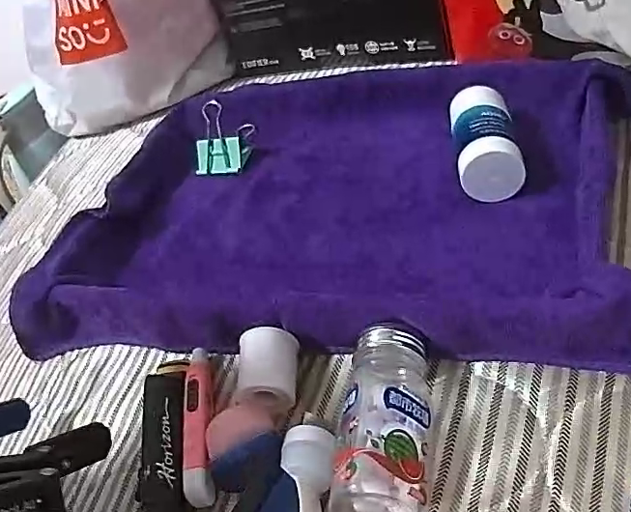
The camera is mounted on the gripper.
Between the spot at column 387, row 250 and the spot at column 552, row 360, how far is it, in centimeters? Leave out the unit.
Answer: 11.5
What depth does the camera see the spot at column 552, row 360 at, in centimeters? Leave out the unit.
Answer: 23.4
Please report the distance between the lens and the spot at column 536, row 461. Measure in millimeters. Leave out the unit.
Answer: 213
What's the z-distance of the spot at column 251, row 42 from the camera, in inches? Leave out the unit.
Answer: 20.8
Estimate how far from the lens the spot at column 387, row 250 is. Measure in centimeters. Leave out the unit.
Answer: 32.1
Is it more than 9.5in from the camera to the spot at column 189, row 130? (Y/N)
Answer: Y
